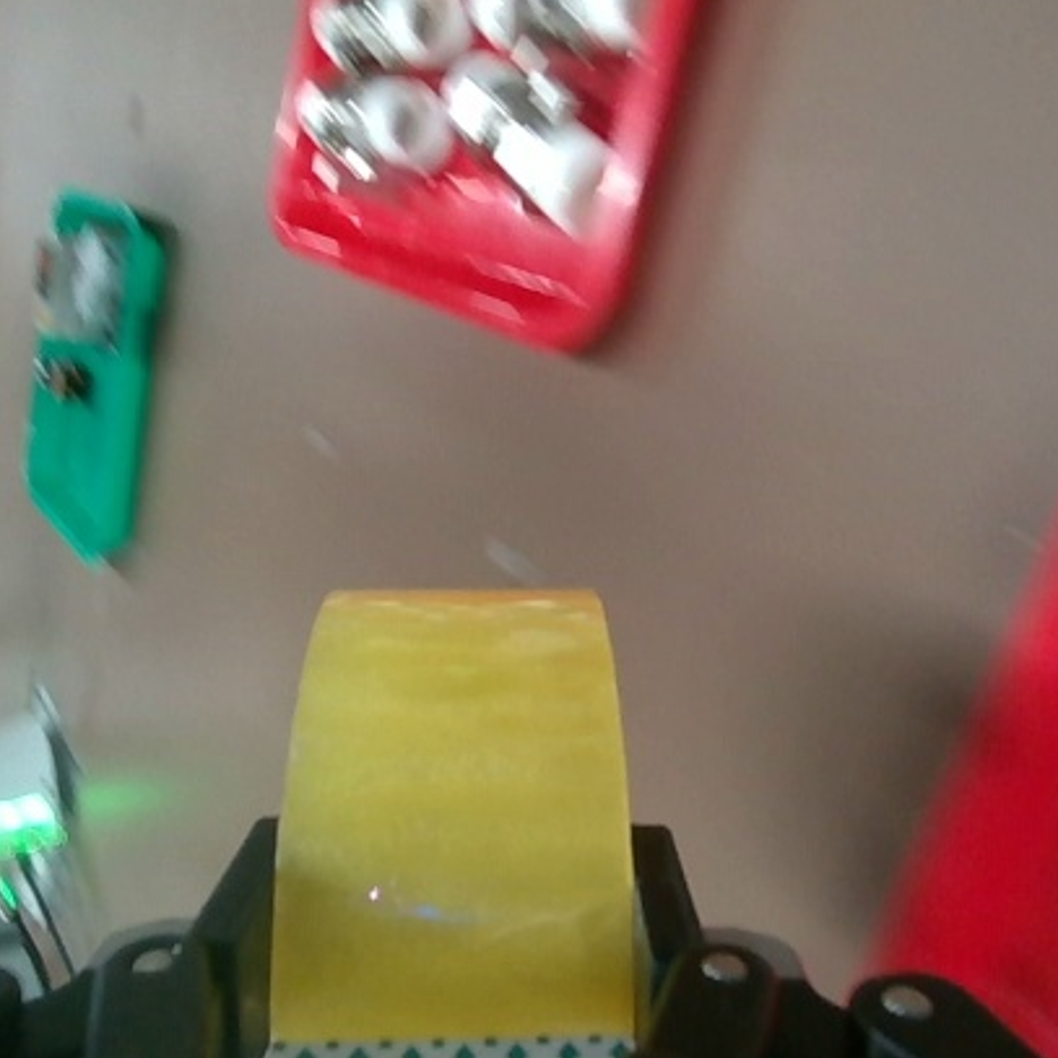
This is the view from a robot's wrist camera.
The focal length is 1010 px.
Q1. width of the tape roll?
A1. 47 mm

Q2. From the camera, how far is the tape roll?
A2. 134 mm

